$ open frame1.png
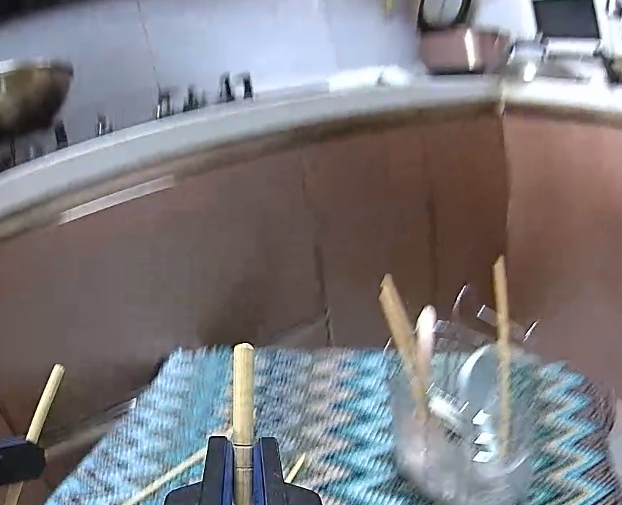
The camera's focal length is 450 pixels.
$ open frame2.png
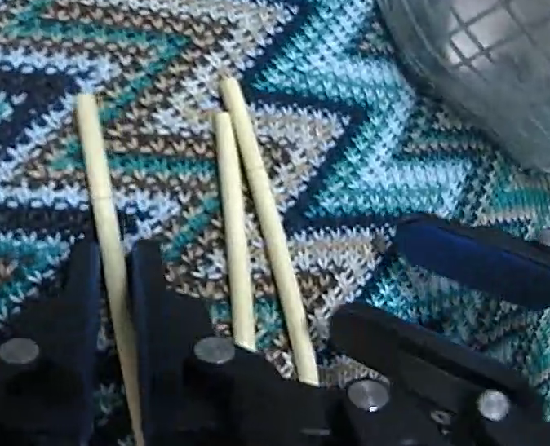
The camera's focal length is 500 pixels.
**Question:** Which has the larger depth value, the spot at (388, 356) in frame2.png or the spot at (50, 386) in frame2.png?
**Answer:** the spot at (388, 356) in frame2.png

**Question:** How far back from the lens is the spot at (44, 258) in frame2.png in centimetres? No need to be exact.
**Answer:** 11 cm

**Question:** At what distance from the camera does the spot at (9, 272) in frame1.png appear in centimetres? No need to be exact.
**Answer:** 49 cm

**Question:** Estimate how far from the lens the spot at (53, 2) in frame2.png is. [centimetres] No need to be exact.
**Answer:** 12 cm

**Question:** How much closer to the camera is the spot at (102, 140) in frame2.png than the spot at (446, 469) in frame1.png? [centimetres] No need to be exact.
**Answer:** 20 cm

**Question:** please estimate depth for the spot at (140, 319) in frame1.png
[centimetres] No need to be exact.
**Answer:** 61 cm

